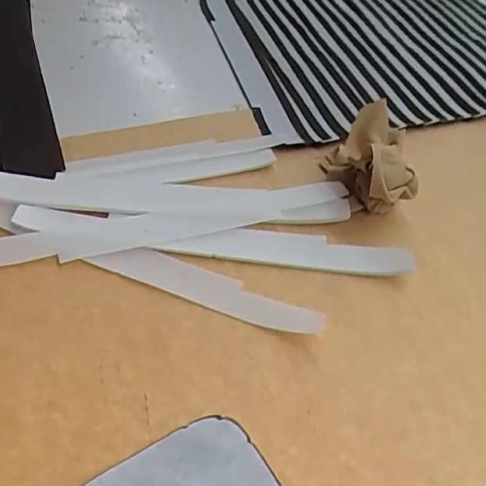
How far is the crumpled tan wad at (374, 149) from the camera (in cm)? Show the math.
Edges: (364, 105), (414, 197)
Physical size ≈ 7.4 cm
Apparent size = √((414 - 364)² + (197 - 105)²) = 105 px
Focal length ≈ 510 px
Distance = focal length · physical size / apparent size = 510 · 7.4 / 105 = 35.9 cm
